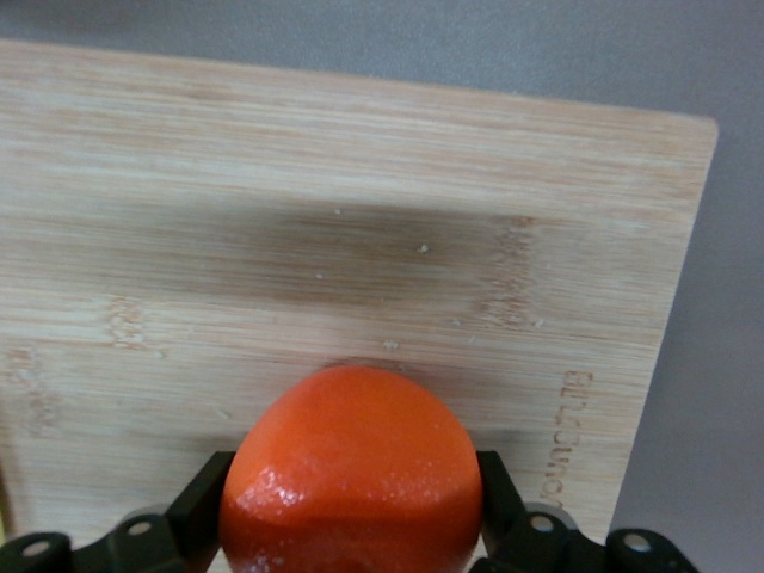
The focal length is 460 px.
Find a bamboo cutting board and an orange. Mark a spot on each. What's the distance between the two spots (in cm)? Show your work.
Bamboo cutting board: at (223, 229), depth ≈ 14.3 cm
Orange: at (353, 478), depth ≈ 11.0 cm
Offset in the image plane ≈ 7.7 cm
Depth offset = 14.3 - 11.0 = 3.3 cm
Distance = √(offset in the image plane² + depth offset²) = √(7.7² + 3.3²) = 8.4 cm
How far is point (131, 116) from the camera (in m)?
0.134
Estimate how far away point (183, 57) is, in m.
0.131
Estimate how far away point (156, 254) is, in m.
0.145
